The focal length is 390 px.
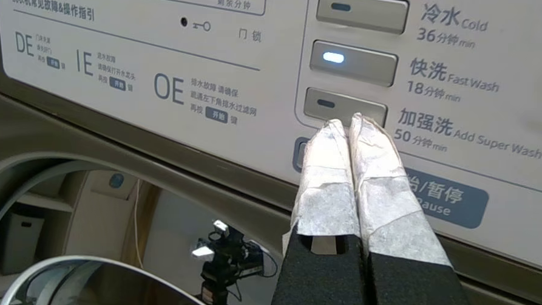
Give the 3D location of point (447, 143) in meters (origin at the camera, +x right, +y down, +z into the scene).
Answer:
(0.063, -0.003, 0.134)

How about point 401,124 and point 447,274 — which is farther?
point 401,124

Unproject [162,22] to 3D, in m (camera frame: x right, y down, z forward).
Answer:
(-0.049, -0.059, 0.184)

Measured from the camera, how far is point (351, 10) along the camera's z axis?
139 millimetres

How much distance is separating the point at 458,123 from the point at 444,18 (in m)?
0.036

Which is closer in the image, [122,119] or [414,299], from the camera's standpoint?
[414,299]

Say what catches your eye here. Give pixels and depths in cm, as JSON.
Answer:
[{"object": "bottom program button", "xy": [332, 104], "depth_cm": 15.2}, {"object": "fast-wash button", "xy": [354, 61], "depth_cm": 14.3}]

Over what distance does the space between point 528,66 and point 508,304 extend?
8.8 centimetres

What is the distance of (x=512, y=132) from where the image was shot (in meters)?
0.123

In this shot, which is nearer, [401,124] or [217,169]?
[401,124]

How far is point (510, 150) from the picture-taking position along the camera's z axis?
12.5 centimetres

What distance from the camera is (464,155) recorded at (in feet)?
0.434

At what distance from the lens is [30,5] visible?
0.228 meters

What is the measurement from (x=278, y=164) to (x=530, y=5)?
0.110m

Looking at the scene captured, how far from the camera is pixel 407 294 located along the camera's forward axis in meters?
0.073

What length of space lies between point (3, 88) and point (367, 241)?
0.266 meters

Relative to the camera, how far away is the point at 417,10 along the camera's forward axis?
0.128 m

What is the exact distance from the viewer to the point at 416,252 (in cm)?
8.0
